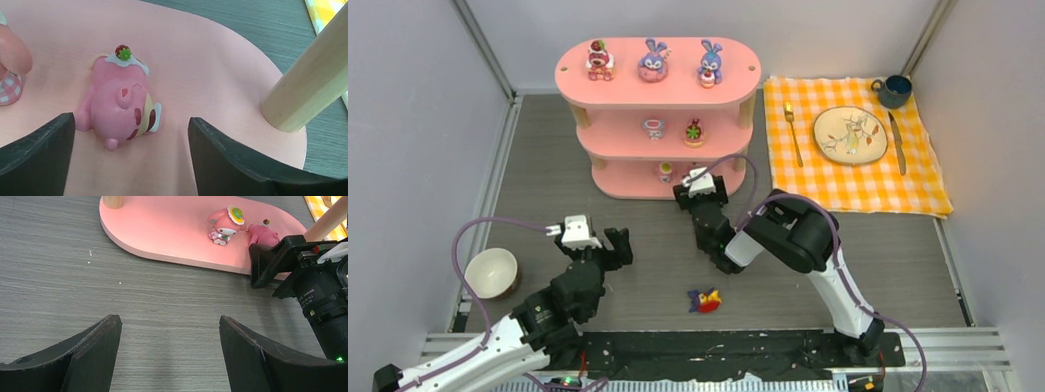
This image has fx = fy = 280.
Question: How far do I need to slide sideways to line up with the wooden shelf post near (320,74)? Roughly is fine. Don't use digits.
Answer: Ten centimetres right.

Question: Compute the lateral displacement of the bottom board near (203,64) from the center of the fingertips. Roughly is fine. Don't use digits.
Answer: Five centimetres right.

Question: Tell me the gap between the fingertips and the pink bear toy near (123,99). Roughly is fine. Don't use digits.
Answer: Two centimetres.

Question: Report the distance the bottom board near (203,64) lies ahead of the fingertips along the gripper's heading. Roughly is fine. Don't use digits.
Answer: Seven centimetres.

